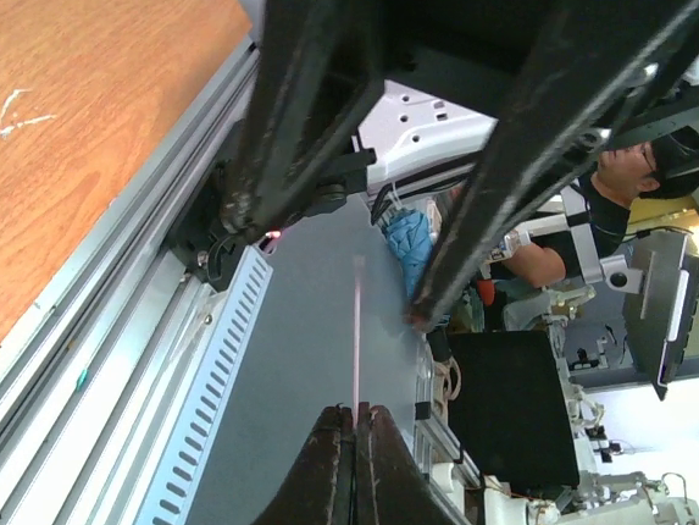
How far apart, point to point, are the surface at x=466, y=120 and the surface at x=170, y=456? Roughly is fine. 332 millimeters.
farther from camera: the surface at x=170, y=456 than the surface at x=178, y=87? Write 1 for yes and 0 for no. 0
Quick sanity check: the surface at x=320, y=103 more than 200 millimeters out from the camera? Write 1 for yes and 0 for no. 0
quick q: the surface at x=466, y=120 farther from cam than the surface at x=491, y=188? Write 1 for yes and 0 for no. 1
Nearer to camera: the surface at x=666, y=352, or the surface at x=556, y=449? The surface at x=666, y=352.
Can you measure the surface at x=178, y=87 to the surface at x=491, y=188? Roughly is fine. 428 millimeters.
